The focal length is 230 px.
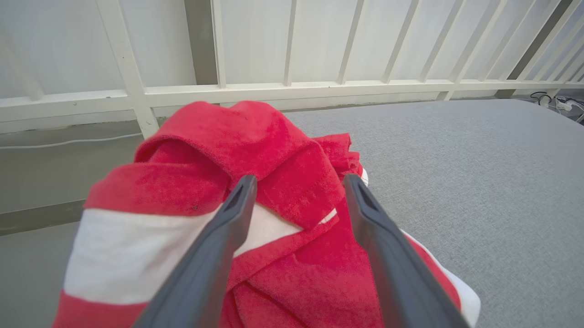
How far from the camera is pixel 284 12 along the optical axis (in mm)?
748

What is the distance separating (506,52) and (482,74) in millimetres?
149

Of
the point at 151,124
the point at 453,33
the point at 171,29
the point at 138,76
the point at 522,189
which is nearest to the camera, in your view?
the point at 522,189

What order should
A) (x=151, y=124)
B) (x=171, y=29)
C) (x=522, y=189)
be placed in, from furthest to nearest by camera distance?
(x=171, y=29), (x=151, y=124), (x=522, y=189)

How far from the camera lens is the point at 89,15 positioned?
0.582 metres

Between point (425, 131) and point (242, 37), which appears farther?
point (242, 37)

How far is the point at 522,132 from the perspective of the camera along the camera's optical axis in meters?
0.386

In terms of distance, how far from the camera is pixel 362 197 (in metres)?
0.091

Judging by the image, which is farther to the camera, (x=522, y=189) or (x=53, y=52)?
(x=53, y=52)

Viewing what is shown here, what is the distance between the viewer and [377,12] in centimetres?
83.9

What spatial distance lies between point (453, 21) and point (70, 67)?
122.2cm

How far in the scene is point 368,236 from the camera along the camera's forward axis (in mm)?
78

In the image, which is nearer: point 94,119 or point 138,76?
point 138,76

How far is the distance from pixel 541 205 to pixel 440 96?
85.2 cm

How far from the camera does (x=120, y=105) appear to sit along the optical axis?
539mm

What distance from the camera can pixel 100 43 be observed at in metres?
0.635

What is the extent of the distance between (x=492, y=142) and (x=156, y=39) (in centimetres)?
89.6

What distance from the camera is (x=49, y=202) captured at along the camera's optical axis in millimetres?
492

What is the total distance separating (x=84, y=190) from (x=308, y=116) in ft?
1.800

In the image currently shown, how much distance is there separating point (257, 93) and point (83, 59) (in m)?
0.549

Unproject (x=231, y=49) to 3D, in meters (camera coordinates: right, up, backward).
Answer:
(-0.212, 0.396, -0.778)

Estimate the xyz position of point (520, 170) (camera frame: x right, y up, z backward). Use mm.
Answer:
(322, -12, -301)

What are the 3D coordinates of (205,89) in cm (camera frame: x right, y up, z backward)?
(-22.8, 19.5, -59.0)
